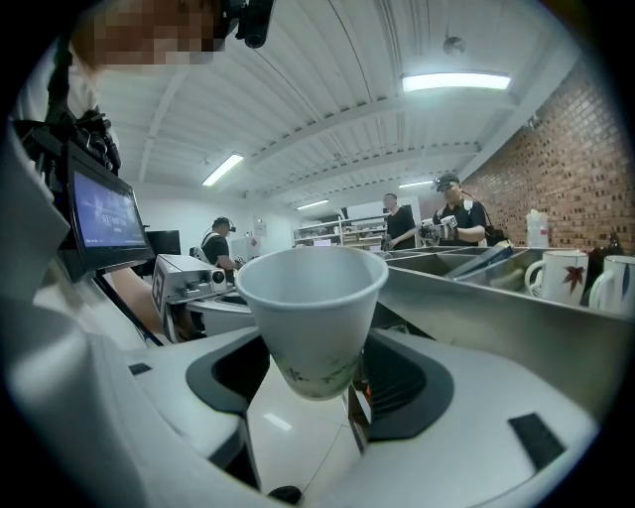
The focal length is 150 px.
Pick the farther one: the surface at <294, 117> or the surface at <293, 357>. surface at <294, 117>
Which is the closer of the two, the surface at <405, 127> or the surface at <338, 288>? surface at <338, 288>
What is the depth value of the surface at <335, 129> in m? 1.67
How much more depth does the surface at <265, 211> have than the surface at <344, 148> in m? 1.71
